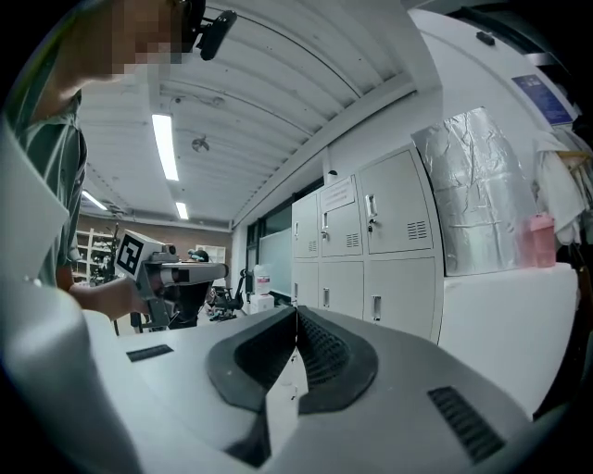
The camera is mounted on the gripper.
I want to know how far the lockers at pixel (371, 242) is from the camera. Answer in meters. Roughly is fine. 0.57 m
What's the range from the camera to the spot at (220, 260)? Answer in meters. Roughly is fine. 4.37 m
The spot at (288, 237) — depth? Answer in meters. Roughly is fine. 2.51 m
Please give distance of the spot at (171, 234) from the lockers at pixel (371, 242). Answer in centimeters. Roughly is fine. 537 cm
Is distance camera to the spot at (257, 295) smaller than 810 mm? nope
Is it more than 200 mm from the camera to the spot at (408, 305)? yep
